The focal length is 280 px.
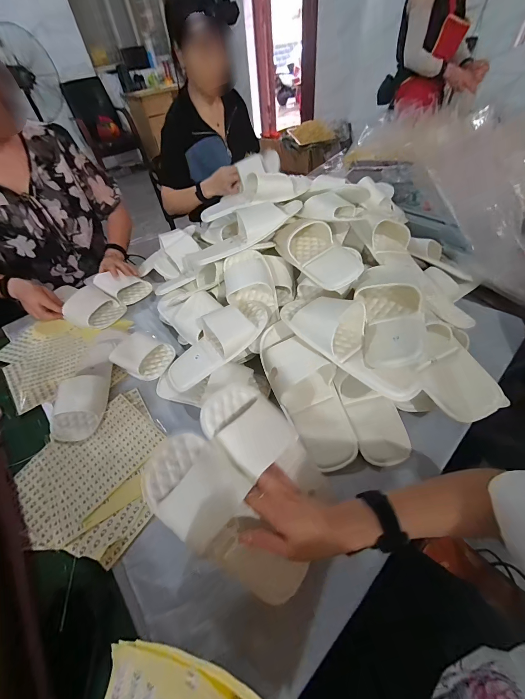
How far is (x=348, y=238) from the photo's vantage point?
68.3cm

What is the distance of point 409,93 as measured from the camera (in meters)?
1.521

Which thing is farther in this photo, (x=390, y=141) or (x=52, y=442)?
(x=390, y=141)

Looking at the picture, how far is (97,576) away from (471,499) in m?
0.483

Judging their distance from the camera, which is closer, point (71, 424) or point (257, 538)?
point (257, 538)

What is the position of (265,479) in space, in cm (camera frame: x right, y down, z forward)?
(0.3, 15.3, 33.1)

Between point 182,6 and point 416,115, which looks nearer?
point 182,6

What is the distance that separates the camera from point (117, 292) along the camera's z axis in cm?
76.6

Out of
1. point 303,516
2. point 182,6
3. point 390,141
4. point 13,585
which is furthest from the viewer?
point 390,141

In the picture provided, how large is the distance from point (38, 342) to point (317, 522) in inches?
29.88

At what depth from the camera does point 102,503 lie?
44.1 centimetres

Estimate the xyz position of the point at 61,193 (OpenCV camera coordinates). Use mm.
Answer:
(-579, -450, 809)

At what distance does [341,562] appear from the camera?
1.258 feet

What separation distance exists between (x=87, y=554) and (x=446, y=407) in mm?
577

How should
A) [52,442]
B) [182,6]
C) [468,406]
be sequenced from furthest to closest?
[182,6] → [52,442] → [468,406]

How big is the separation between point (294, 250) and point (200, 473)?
507mm

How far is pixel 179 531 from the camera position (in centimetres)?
32.0

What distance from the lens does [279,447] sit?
38.6cm

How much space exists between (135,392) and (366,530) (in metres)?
0.478

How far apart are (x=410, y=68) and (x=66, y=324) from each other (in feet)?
6.650

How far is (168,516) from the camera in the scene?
0.330 metres

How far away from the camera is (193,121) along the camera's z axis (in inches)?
42.32

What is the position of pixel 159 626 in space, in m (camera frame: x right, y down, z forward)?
(-0.126, 0.342, 0.346)
